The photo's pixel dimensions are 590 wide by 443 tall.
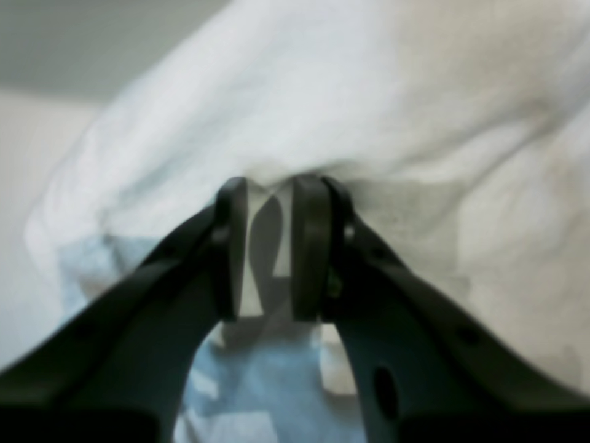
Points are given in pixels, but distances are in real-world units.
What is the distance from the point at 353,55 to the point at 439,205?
0.205 feet

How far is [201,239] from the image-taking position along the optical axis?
0.089 m

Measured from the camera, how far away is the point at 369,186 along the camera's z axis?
124 millimetres

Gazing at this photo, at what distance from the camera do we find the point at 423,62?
123 millimetres

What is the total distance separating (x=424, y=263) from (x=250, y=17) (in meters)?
0.107

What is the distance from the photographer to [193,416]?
12.2cm

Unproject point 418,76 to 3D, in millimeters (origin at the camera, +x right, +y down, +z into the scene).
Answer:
(45, -52, 123)

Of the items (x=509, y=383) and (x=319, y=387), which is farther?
(x=319, y=387)

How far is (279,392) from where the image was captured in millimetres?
124

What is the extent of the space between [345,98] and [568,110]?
0.287 ft

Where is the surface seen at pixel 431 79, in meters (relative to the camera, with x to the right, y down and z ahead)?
(0.049, -0.052, 0.123)

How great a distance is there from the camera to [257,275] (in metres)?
0.116

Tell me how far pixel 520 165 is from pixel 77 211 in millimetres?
162

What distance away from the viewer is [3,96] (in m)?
0.106

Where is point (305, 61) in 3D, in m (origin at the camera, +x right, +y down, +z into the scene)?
(0.003, -0.056, 0.118)

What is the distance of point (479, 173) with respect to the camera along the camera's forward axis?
0.422 feet

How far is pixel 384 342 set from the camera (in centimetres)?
7.8

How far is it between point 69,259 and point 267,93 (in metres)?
0.089

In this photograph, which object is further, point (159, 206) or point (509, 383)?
point (159, 206)
